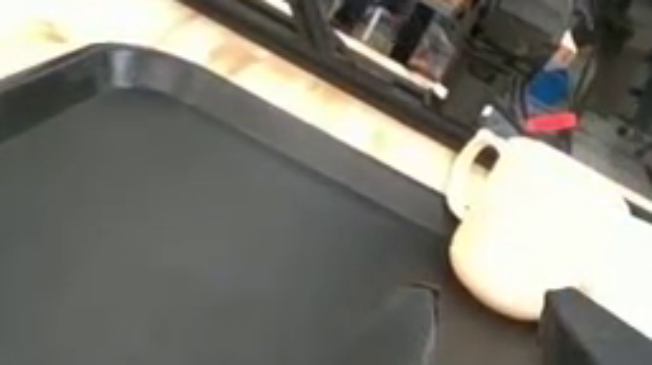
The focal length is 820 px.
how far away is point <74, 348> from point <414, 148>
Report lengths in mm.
The distance is about 425 millimeters.
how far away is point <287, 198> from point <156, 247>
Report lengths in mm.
The distance is about 125 millimeters.
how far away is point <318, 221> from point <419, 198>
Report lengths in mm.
The distance is about 98 millimeters.
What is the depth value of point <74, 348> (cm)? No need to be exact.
The camera is 33 centimeters from point <74, 348>.
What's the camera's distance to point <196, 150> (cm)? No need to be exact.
52 centimeters from the camera.
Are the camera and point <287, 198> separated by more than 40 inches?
no
